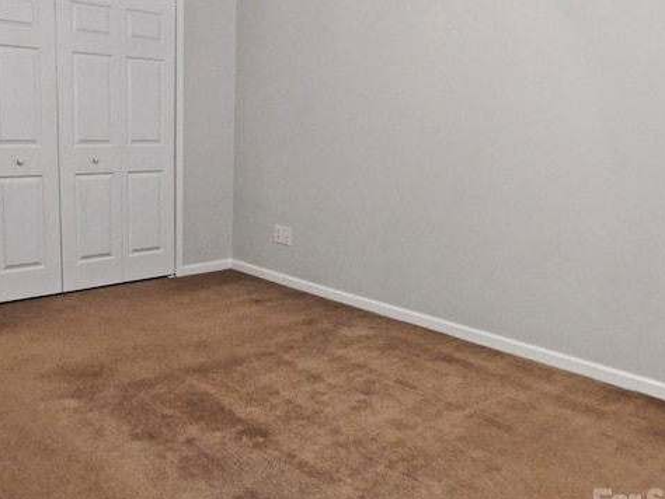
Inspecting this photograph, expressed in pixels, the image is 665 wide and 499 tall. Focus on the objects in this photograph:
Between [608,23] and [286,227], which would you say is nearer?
[608,23]

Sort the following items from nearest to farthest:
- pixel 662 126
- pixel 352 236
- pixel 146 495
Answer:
1. pixel 146 495
2. pixel 662 126
3. pixel 352 236

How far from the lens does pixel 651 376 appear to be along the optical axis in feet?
9.63

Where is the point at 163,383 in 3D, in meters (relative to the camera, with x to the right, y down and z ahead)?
(-0.73, 0.58, 2.79)

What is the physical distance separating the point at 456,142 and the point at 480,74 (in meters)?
0.36

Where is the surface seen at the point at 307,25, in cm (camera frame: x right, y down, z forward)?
(-16, -144, 415)

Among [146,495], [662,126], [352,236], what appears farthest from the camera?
[352,236]

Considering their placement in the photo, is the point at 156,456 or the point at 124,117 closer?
the point at 156,456

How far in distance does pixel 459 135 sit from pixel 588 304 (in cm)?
106

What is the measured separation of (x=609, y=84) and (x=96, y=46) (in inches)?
116

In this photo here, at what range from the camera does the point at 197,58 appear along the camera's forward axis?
4501mm

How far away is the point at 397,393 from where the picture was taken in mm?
2816

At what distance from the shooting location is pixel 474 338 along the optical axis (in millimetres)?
3512

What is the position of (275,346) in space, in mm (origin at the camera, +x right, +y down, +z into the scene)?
(-289, 492, 3294)

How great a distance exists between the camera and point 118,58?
4.09 m

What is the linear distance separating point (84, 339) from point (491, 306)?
6.89 ft

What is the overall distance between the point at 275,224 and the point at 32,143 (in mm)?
1672

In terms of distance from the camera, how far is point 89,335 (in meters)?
3.35

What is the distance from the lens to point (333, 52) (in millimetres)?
4020

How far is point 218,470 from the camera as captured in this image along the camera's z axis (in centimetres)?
214

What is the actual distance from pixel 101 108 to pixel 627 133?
301cm

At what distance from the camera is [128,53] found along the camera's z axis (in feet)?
13.5

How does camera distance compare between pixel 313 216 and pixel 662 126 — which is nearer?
pixel 662 126
